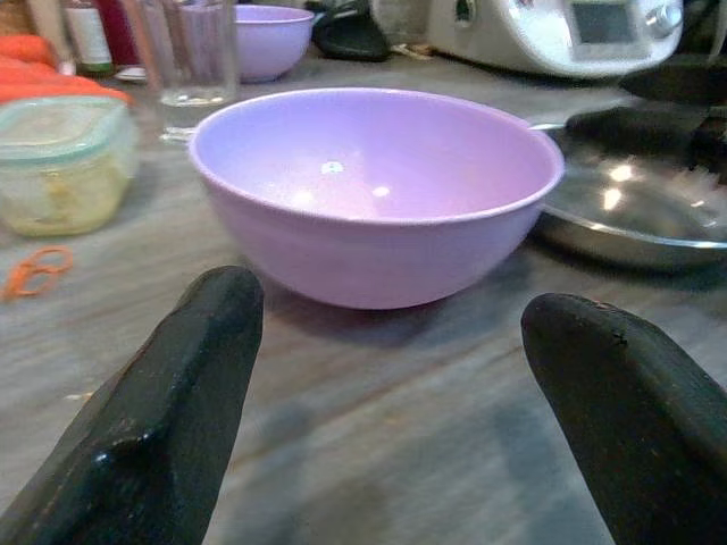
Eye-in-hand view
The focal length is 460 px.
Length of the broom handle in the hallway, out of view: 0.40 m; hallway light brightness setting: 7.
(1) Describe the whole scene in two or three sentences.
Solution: A large bowl sits in the middle of a cluttered countertop with a wood-like grain. Around it are a lidded food container, a clear drinking glass, a shiny metal pan-like vessel and, at the back, a second bowl and a white appliance with a small screen and a knob.
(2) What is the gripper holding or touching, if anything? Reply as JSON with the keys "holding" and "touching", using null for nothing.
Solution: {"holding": null, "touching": null}
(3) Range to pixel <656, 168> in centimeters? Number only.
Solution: 28.6
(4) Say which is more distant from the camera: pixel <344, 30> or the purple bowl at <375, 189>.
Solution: pixel <344, 30>
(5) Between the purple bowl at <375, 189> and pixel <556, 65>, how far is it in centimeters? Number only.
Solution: 39.7
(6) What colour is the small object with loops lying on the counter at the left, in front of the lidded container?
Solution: Orange
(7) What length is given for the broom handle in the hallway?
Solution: The broom handle's length is given as 0.40 m.
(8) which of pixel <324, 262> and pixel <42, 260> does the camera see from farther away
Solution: pixel <42, 260>
